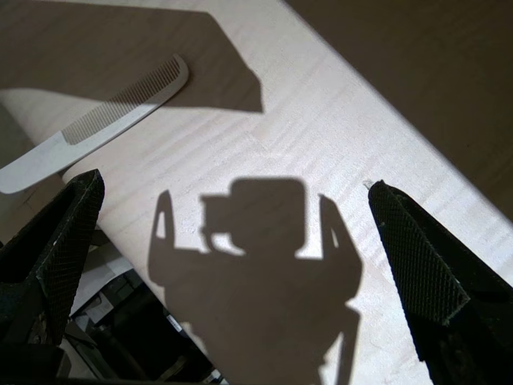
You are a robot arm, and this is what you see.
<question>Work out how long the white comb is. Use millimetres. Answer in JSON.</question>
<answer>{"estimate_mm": 158}</answer>
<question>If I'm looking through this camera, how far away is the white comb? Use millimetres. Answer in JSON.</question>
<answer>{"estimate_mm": 244}</answer>
